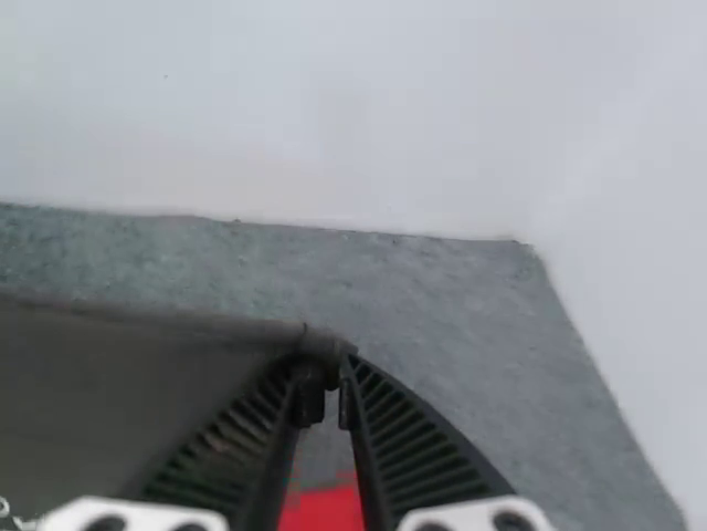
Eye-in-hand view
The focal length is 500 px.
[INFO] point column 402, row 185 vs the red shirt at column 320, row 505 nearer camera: the red shirt at column 320, row 505
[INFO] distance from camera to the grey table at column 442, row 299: 492 mm
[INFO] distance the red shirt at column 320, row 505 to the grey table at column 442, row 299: 231 mm
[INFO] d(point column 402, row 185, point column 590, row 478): 314 mm
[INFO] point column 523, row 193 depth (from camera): 550 mm
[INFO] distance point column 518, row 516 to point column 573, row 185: 521 mm
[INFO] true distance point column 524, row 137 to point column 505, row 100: 54 mm
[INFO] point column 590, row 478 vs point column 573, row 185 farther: point column 573, row 185
